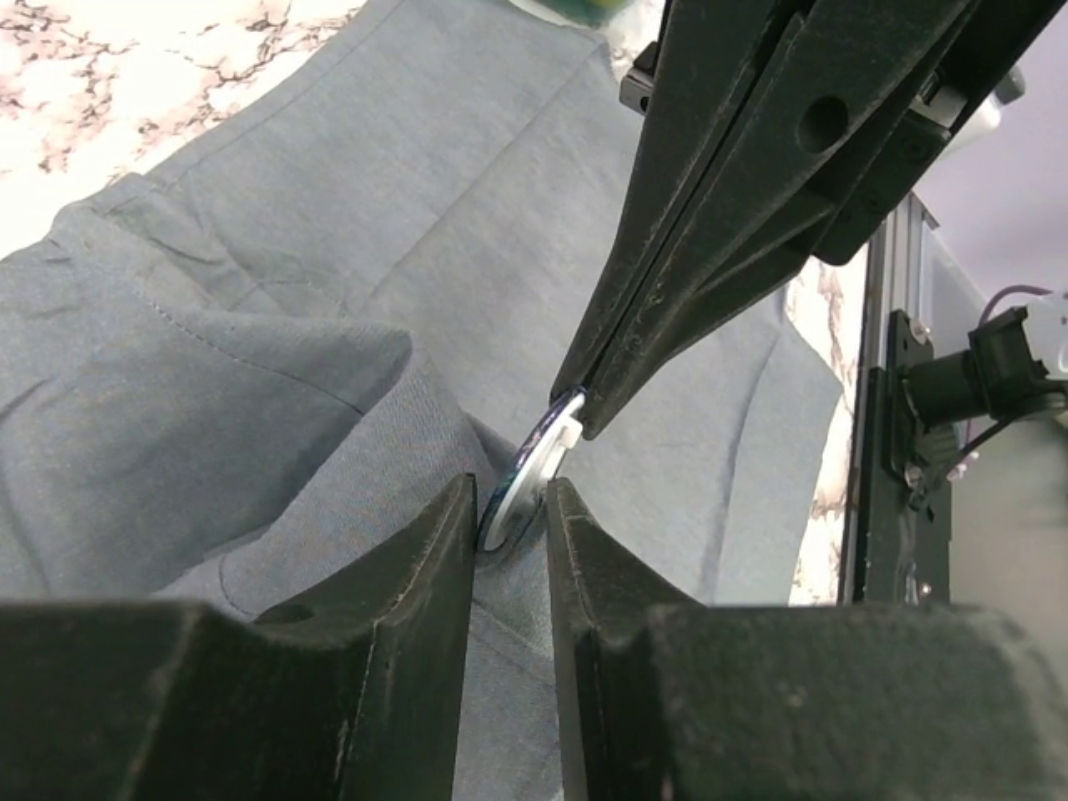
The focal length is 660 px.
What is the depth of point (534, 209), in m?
0.392
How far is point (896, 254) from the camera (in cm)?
72.2
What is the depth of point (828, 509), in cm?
50.3
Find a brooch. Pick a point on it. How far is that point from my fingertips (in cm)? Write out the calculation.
Where the fingertips would meet: pixel (510, 491), depth ≈ 14.9 cm
Brooch: pixel (521, 476), depth ≈ 13.5 cm
Ahead = object depth - fingertip depth = 13.5 - 14.9 = -1.4 cm
Right of the fingertips ≈ 0.3 cm
Down from the fingertips ≈ -0.5 cm
Total distance = √(ahead² + right² + down²) = √((-1.4)² + 0.3² + (-0.5)²) = 1.5 cm
